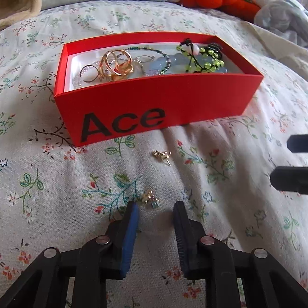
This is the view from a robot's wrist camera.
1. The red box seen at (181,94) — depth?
12.7cm.
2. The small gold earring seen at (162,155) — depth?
14.2cm.
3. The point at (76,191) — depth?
11.5cm.
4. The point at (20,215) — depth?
9.3cm.
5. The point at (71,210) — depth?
10.7cm.
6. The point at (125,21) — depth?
31.4cm.
